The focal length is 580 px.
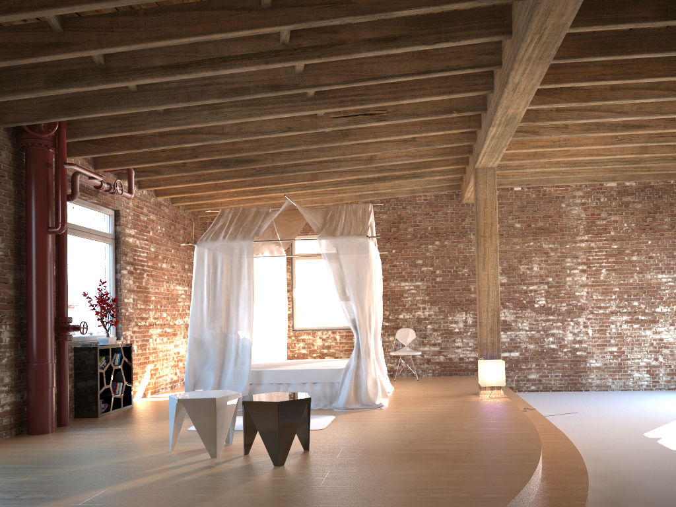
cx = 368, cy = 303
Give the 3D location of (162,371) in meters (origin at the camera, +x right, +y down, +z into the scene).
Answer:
(-3.27, 1.09, 9.30)

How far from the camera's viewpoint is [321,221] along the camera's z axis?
7689 millimetres

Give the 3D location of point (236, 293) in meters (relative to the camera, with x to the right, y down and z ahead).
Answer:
(-1.64, -0.13, 7.32)

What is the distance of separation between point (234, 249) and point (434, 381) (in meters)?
4.26

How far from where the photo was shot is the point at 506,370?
34.4 feet

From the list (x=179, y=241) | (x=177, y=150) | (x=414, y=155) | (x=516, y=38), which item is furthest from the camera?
(x=179, y=241)

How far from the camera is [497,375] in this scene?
755cm

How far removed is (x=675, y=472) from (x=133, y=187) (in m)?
7.02

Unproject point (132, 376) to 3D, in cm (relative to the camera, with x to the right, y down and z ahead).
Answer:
(-311, 97, 773)

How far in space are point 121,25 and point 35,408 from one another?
3.82 meters

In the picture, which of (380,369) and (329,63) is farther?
(380,369)

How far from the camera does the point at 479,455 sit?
4.57 m

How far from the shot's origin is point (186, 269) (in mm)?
10385

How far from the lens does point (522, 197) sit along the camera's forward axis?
414 inches

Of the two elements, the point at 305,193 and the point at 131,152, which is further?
the point at 305,193

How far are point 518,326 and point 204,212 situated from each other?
6.19m

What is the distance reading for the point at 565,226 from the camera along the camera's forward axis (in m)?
10.4

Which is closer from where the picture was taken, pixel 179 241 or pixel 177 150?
pixel 177 150

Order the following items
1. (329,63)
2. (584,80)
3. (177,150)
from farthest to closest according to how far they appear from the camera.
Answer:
1. (177,150)
2. (584,80)
3. (329,63)

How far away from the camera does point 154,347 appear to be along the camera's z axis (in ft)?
29.7

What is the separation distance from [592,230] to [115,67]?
8234 mm

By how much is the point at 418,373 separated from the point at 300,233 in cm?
341

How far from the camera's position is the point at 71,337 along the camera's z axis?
6454 millimetres
